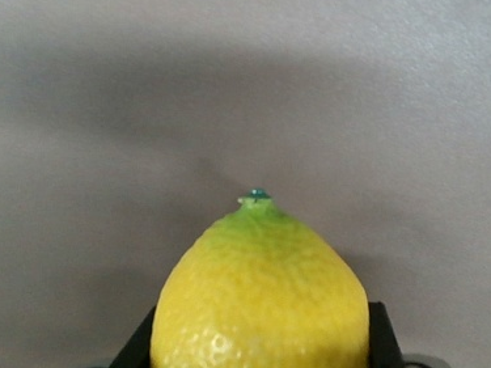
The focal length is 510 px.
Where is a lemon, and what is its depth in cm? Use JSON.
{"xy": [259, 341], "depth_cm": 10.2}
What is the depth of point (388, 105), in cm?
17.6
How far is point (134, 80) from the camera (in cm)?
17.7
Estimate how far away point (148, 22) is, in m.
0.17
